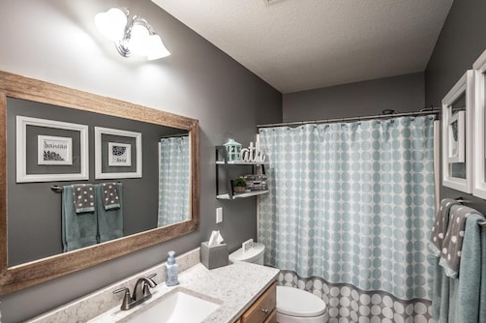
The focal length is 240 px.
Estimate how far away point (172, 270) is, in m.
1.40
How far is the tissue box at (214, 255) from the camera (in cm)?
165.8
